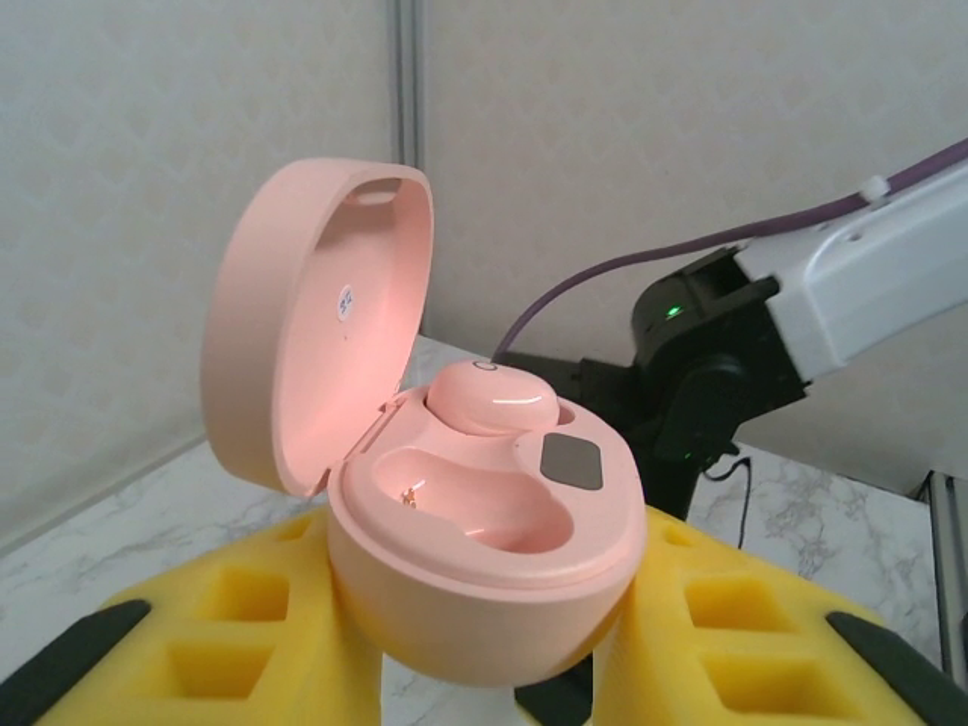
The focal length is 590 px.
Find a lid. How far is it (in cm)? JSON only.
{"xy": [321, 288], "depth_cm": 8.1}
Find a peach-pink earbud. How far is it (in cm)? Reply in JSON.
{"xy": [481, 400], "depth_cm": 8.8}
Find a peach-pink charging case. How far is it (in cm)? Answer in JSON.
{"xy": [489, 583], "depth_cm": 5.7}
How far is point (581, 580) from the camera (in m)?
0.060
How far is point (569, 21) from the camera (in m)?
0.671
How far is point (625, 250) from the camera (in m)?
0.750
